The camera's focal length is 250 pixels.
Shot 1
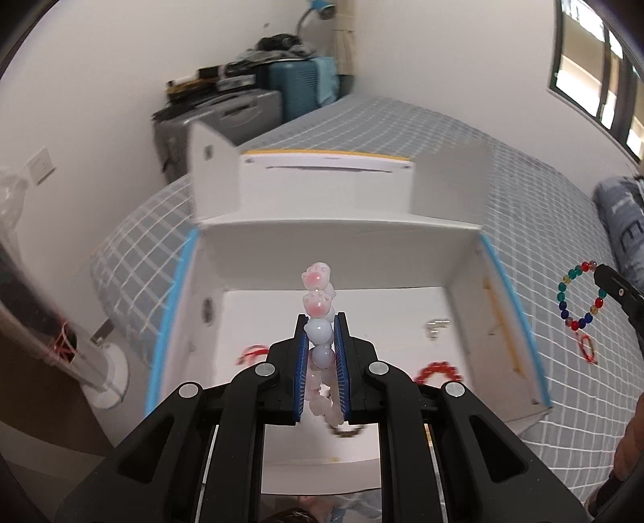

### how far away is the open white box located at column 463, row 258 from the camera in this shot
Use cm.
29.6 cm

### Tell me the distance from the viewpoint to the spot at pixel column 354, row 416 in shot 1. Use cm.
6.2 cm

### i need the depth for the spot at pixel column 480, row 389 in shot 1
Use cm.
23.7 cm

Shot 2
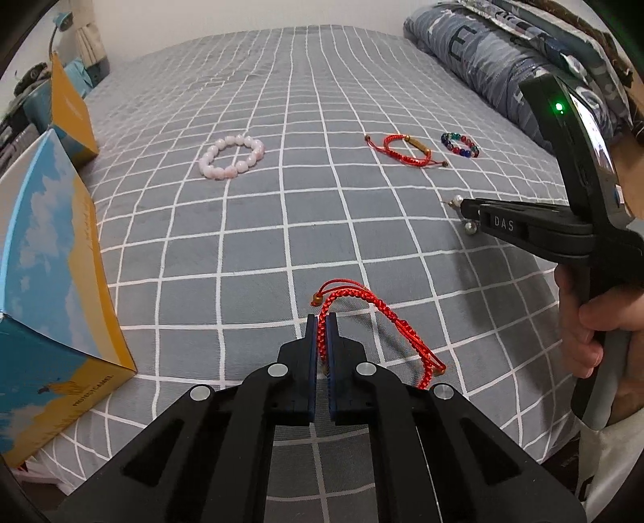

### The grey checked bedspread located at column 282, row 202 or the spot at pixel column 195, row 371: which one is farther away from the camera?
the grey checked bedspread located at column 282, row 202

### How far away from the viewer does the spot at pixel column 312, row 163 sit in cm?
23.1 cm

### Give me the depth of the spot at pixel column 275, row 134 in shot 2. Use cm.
26.5 cm

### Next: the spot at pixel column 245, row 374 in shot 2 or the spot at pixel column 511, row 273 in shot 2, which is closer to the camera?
the spot at pixel column 245, row 374 in shot 2

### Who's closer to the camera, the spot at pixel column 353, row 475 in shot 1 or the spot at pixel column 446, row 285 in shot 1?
the spot at pixel column 353, row 475 in shot 1

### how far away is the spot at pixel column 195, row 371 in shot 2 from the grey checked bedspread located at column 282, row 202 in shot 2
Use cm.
14.5 cm

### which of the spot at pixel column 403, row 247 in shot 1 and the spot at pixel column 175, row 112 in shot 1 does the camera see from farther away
the spot at pixel column 175, row 112 in shot 1

